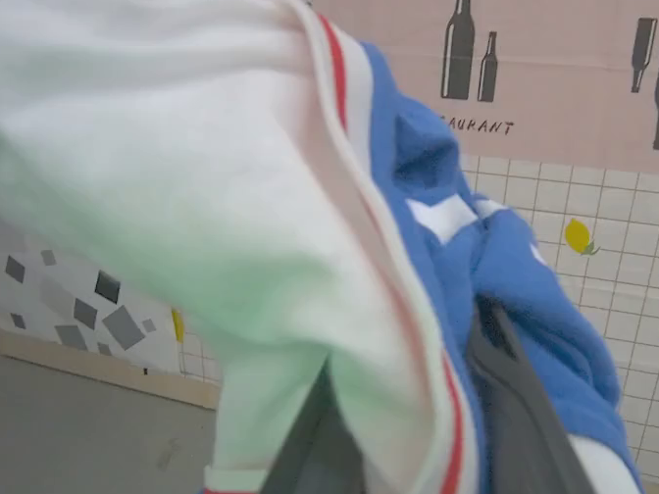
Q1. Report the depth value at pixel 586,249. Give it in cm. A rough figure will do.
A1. 68 cm

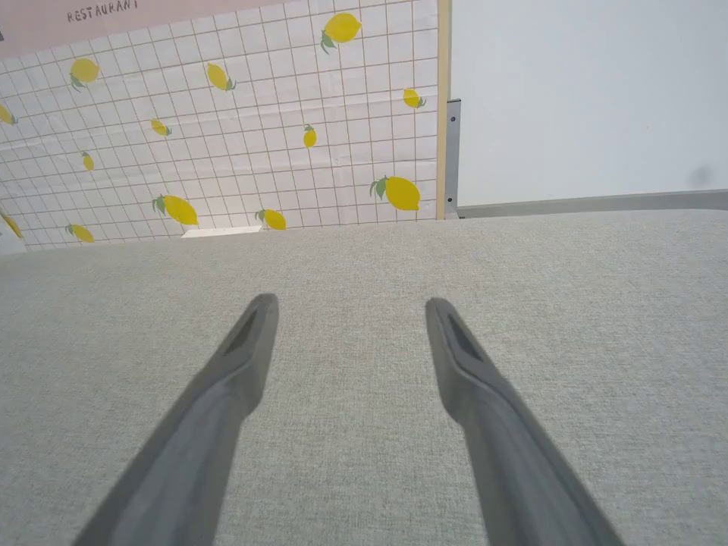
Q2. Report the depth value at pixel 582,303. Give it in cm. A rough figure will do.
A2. 27 cm

